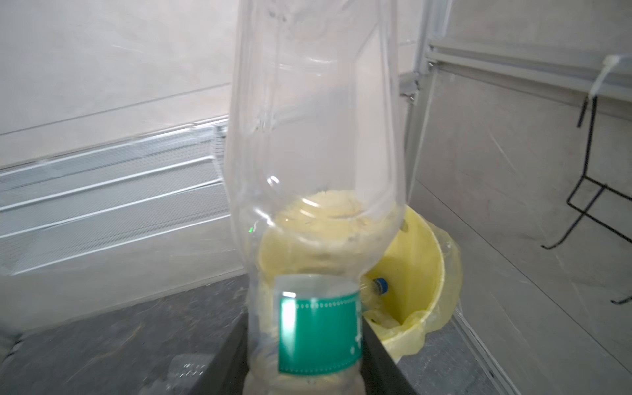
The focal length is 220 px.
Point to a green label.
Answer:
(320, 336)

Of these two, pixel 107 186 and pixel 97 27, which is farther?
pixel 107 186

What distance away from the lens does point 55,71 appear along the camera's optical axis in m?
0.35

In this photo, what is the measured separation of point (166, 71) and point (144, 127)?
111 millimetres

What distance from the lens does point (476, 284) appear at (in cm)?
48.3

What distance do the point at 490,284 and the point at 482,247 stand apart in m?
0.07

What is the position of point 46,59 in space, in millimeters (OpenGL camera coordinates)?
(-389, 198, -337)

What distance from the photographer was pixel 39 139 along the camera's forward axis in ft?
1.29

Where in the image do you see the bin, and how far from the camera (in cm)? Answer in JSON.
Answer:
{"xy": [420, 273], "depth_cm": 35.7}

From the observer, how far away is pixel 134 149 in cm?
41.1

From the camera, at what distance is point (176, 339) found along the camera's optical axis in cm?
55.8

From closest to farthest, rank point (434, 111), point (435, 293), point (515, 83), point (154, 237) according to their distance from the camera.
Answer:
1. point (435, 293)
2. point (515, 83)
3. point (434, 111)
4. point (154, 237)

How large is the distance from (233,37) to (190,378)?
25.73 inches

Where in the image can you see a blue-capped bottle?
[376, 285]

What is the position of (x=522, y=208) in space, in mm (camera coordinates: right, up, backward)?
(353, -15, -354)

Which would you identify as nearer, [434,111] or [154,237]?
[434,111]

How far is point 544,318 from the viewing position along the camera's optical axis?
361mm

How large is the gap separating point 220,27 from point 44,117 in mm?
333

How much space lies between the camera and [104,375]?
0.52 m

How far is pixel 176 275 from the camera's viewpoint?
0.66 meters
